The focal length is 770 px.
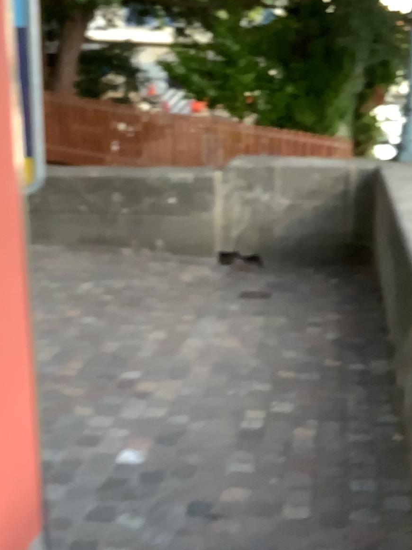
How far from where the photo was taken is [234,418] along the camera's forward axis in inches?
128

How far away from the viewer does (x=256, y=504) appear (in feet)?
8.51

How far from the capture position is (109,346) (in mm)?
4061

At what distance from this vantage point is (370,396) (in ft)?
11.3

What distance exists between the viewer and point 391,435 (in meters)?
3.06

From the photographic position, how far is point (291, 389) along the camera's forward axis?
354 cm

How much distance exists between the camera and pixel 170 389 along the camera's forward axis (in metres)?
3.53

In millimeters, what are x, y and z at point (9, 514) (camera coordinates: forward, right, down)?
(1776, -454, 552)

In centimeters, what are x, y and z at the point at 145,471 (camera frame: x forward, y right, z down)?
(279, -22, 71)

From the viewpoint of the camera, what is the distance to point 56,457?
113 inches

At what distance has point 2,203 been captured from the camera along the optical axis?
166 cm
